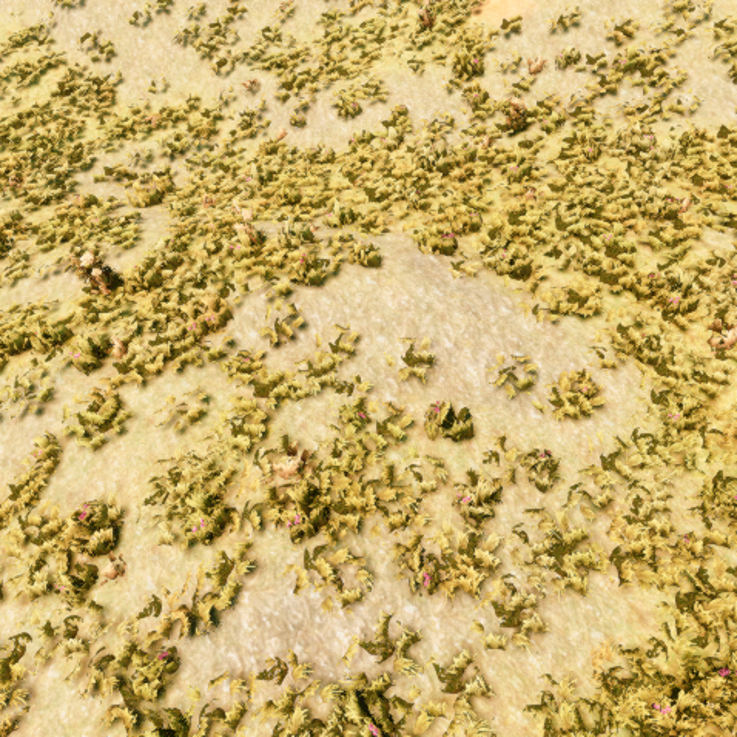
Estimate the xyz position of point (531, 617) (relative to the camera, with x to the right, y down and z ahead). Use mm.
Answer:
(1902, 2929, 5737)

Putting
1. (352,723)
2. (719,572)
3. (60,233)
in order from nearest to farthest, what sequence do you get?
(352,723), (719,572), (60,233)

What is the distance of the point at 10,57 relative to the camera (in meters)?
14.0

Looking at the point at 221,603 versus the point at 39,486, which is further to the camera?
the point at 39,486

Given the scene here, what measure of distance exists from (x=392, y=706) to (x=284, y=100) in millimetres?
13285

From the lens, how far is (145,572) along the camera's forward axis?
5796mm

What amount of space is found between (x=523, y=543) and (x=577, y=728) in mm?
1908

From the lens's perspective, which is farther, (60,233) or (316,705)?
(60,233)

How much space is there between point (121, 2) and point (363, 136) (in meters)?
8.75

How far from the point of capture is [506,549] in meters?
6.13

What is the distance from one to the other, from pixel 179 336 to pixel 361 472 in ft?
11.9

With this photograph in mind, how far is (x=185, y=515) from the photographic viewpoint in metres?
5.96

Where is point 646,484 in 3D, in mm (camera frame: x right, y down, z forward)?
(3748, 1582, 6695)

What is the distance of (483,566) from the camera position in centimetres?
599

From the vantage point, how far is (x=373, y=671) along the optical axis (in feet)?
17.3

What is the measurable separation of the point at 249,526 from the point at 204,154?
10272mm

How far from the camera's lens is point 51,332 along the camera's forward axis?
7.67 meters

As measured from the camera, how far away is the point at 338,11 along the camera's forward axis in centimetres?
1416

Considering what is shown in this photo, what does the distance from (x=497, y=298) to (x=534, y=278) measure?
84 centimetres

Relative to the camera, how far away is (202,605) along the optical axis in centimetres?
534

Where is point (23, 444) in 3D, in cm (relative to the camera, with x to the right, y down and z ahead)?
(-499, 111, 699)

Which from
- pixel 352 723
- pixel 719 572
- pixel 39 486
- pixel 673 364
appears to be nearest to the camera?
pixel 352 723

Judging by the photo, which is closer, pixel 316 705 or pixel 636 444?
pixel 316 705
